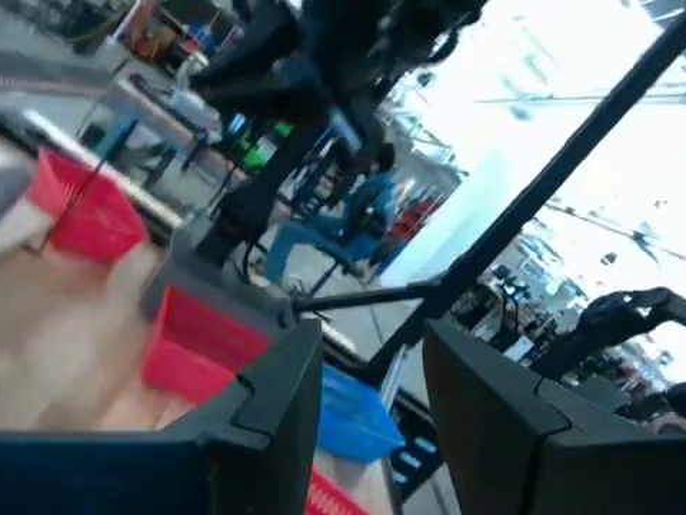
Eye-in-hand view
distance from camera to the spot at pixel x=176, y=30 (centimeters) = 431.0
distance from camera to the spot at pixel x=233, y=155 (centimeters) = 177.8
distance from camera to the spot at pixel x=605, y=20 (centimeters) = 304.8
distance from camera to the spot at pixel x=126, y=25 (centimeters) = 443.3
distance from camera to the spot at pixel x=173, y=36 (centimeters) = 432.1
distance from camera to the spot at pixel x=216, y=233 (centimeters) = 73.7
